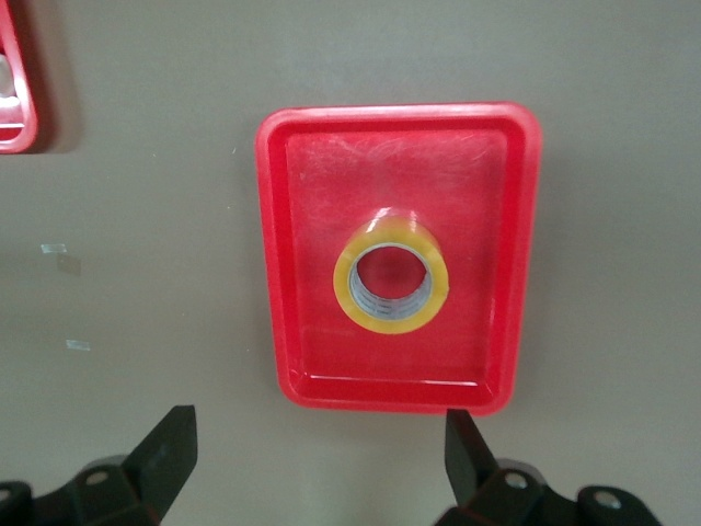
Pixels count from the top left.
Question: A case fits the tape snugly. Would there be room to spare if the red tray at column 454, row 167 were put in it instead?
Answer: no

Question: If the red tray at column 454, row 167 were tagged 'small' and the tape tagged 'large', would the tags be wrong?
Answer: yes

